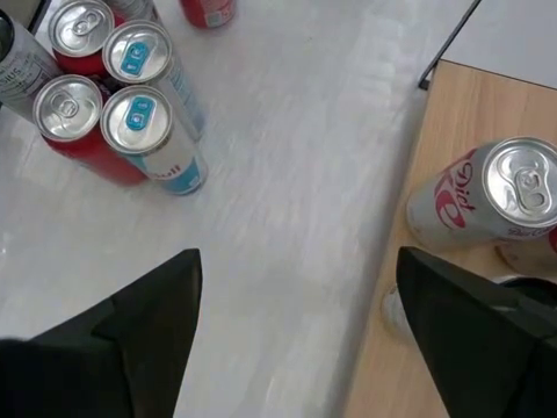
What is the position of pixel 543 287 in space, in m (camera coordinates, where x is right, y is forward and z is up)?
(0.123, 0.178, -0.036)

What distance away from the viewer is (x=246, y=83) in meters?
0.41

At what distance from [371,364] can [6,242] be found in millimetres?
381

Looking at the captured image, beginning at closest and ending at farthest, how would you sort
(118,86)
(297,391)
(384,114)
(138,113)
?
(138,113) → (118,86) → (297,391) → (384,114)

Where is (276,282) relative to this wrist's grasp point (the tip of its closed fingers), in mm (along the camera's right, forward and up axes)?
(-8, 264, -55)

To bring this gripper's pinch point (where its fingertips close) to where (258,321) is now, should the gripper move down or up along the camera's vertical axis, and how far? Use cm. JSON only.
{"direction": "down", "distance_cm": 9.1}

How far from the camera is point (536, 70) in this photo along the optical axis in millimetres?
416

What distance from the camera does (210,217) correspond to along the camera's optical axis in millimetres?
385

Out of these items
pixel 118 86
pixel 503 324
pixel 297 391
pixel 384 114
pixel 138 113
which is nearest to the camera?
pixel 503 324

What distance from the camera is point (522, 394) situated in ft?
0.21

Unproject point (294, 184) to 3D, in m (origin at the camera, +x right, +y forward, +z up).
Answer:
(0.016, 0.392, 0.026)

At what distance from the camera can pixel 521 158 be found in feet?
0.73

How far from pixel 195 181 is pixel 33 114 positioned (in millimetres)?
145

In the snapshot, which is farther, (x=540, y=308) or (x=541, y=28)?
(x=541, y=28)

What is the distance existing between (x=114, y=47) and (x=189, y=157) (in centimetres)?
10.0

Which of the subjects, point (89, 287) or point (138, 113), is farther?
point (89, 287)

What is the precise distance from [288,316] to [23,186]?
0.31 meters

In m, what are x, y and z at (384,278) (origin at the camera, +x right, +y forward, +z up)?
(0.092, 0.333, -0.060)

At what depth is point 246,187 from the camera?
1.284ft

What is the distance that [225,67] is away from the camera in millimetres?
417

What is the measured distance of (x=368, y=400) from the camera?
31.1 centimetres

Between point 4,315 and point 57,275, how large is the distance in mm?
66

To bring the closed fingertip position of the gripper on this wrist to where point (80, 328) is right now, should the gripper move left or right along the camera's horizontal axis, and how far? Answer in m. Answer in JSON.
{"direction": "left", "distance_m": 0.039}

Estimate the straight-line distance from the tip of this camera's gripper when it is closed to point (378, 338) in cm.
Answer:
24.3

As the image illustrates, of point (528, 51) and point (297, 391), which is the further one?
point (528, 51)

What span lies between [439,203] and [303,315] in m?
0.17

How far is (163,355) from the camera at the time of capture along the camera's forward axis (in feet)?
0.25
